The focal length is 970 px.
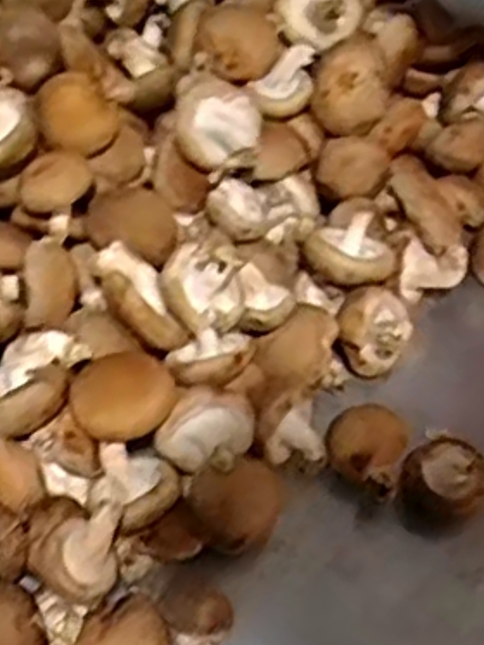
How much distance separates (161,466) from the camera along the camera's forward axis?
0.500 meters

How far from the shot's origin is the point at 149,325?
1.683ft

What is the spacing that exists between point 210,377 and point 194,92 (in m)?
0.174

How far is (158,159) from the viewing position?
1.916ft

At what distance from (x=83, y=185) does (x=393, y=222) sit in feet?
0.746

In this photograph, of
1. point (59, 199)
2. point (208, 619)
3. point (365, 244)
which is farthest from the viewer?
point (365, 244)

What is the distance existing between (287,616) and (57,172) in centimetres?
26.4

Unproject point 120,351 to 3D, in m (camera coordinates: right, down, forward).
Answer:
(-0.066, 0.016, 0.520)

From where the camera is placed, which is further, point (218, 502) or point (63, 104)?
point (63, 104)

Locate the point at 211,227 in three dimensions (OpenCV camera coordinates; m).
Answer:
(-0.019, -0.056, 0.583)

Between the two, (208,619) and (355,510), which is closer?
(208,619)

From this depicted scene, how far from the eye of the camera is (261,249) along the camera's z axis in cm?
58.6

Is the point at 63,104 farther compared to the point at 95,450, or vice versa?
the point at 63,104

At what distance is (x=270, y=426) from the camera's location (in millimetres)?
529

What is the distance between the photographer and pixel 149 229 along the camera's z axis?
53.7cm

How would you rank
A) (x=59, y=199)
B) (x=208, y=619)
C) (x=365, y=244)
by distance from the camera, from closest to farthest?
1. (x=208, y=619)
2. (x=59, y=199)
3. (x=365, y=244)

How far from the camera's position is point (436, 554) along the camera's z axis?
534mm

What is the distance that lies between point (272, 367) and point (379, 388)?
97 millimetres

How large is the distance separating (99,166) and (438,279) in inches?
8.58

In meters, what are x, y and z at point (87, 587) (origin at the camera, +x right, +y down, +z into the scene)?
(-0.073, 0.125, 0.446)

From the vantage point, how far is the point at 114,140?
559 mm

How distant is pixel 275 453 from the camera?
1.786 ft

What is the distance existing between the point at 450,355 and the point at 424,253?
68 mm
